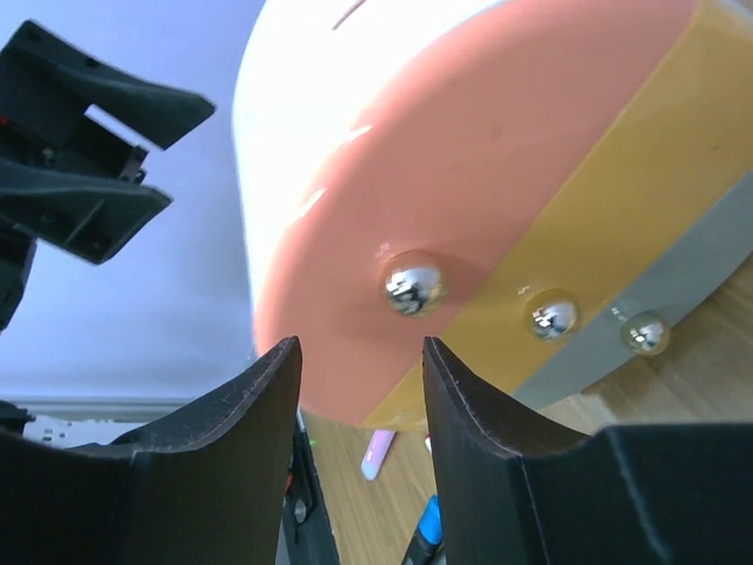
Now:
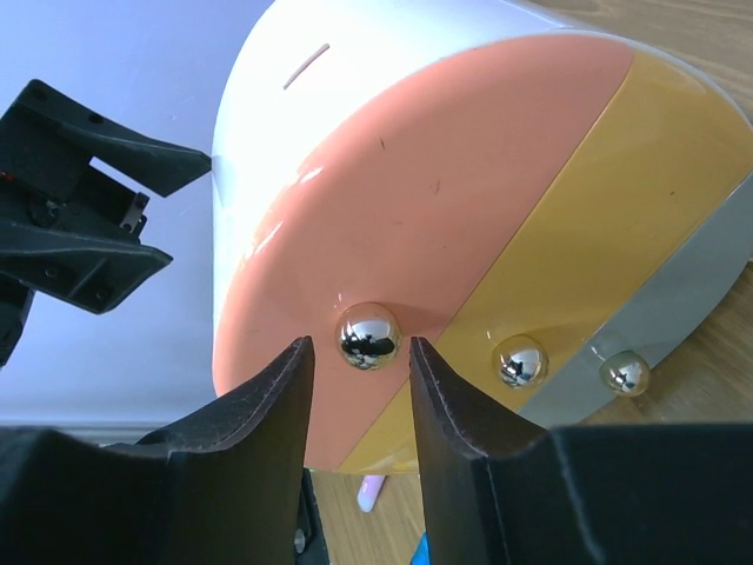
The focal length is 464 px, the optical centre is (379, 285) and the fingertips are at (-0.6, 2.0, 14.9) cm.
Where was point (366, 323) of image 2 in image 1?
[413, 271]
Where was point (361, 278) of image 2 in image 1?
[412, 225]
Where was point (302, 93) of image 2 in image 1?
[352, 36]
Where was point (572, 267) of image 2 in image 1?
[611, 220]
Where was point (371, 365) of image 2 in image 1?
[415, 312]
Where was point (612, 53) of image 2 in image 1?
[675, 2]
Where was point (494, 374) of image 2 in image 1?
[527, 329]
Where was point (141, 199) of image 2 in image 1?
[140, 152]
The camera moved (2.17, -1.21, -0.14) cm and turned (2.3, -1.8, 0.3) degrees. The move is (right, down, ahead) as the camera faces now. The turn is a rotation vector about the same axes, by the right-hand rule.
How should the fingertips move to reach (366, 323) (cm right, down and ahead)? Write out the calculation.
Same point in image 1: (413, 271)
Lens distortion: small
Corrected for the turn = (413, 271) rotated by (-2.3, 1.8, -0.3) degrees = (428, 289)
Parallax in x = 428 − 366 = 62 px
Pixels from centre = 428 − 379 = 49 px
Depth = (focal length × move right − pixels from centre × move ahead) / parallax = (464 × 2.17 − 49 × (-0.14)) / 62 = (1006.88 − (-6.86)) / 62 = 1013.74 / 62 = 16.4 cm
Right of the camera = (x − centre x) × depth / focal length = (366 − 379) × 16.4 / 464 = -0.5 cm
Down from the camera = (y − centre y) × depth / focal length = (323 − 285) × 16.4 / 464 = 1.3 cm
Offset = (right, down, depth) − fingertips = (-0.5, 1.3, 16.4) − (-0.6, 2.0, 14.9) = (0.1, -0.7, 1.5) cm
Would the fingertips close on that exact spot? maybe
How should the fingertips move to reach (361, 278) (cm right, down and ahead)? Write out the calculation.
Same point in image 1: (412, 225)
Lens distortion: small
Corrected for the turn = (412, 225) rotated by (-2.3, 1.8, -0.3) degrees = (426, 244)
Parallax in x = 426 − 361 = 65 px
Pixels from centre = 426 − 379 = 47 px
Depth = (focal length × move right − pixels from centre × move ahead) / parallax = (464 × 2.17 − 47 × (-0.14)) / 65 = (1006.88 − (-6.58)) / 65 = 1013.46 / 65 = 15.6 cm
Right of the camera = (x − centre x) × depth / focal length = (361 − 379) × 15.6 / 464 = -0.6 cm
Down from the camera = (y − centre y) × depth / focal length = (278 − 285) × 15.6 / 464 = -0.2 cm
Offset = (right, down, depth) − fingertips = (-0.6, -0.2, 15.6) − (-0.6, 2.0, 14.9) = (0.0, -2.2, 0.7) cm
Would the fingertips close on that exact spot? no
